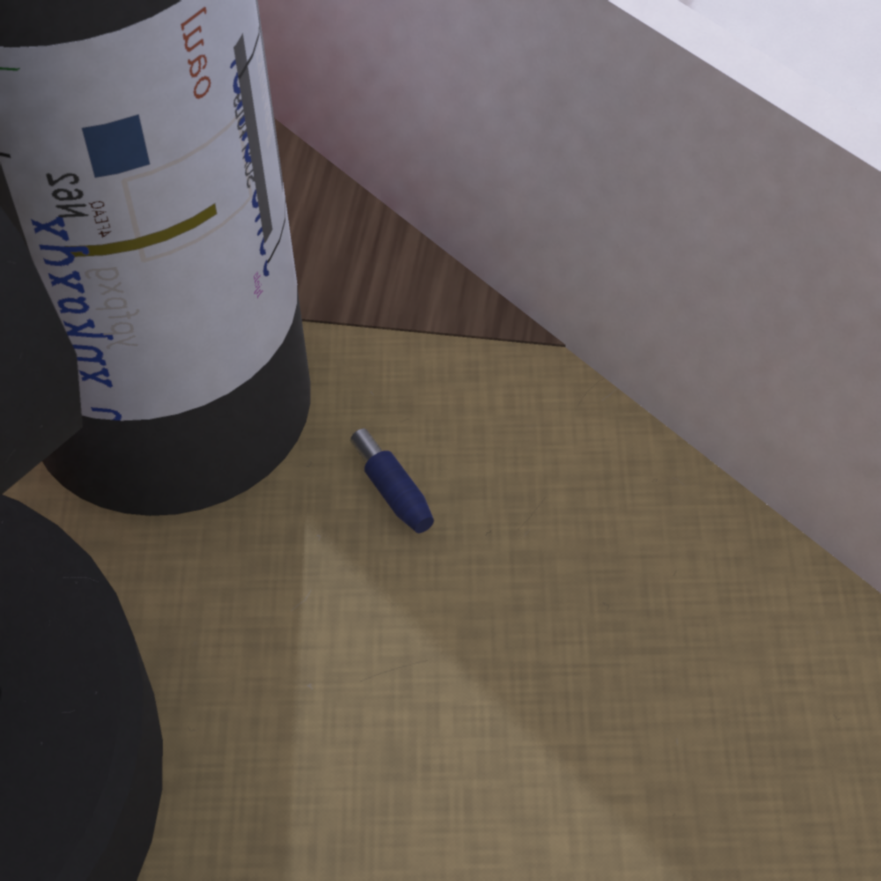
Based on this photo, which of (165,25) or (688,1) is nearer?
(165,25)

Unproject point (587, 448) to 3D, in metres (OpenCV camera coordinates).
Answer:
(0.039, 0.002, 0.420)

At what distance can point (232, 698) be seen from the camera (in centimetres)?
37.7

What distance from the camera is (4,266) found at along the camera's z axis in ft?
0.777

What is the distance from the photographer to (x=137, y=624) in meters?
0.390

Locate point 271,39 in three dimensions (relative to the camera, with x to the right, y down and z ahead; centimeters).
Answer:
(-5.0, -11.9, 47.1)

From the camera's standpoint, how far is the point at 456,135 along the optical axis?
42.2 centimetres

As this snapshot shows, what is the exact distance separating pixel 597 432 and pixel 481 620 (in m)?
0.066

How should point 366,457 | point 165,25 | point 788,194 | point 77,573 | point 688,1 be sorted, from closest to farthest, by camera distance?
1. point 165,25
2. point 788,194
3. point 77,573
4. point 366,457
5. point 688,1

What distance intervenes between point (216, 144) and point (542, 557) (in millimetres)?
136

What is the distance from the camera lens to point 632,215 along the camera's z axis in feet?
1.249

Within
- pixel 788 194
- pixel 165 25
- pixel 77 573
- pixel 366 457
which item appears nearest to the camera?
pixel 165 25

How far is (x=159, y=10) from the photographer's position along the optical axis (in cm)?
29.4

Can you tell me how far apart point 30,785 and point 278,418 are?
11.8cm

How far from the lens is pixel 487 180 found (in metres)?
0.422

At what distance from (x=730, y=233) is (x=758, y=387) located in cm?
4.3

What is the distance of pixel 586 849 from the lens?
1.156 ft

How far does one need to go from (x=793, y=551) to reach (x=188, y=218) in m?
0.172

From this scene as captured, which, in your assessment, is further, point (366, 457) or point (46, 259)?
point (366, 457)

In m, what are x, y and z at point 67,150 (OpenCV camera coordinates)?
(-0.072, -0.056, 0.309)

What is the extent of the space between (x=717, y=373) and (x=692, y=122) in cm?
7.2

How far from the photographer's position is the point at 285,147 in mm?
491
